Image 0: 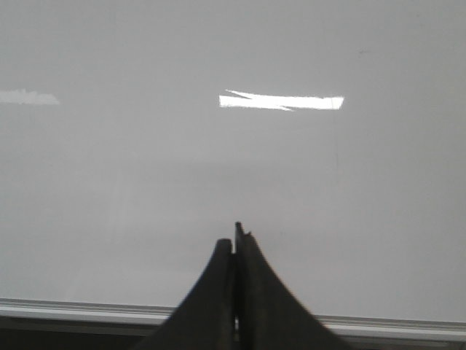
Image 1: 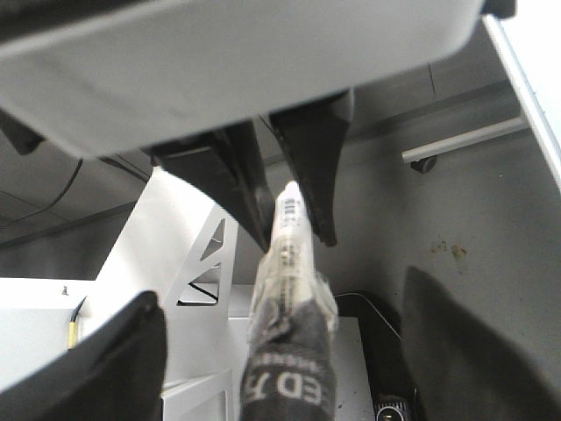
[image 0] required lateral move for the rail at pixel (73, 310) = left
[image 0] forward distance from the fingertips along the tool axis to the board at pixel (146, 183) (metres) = 0.221
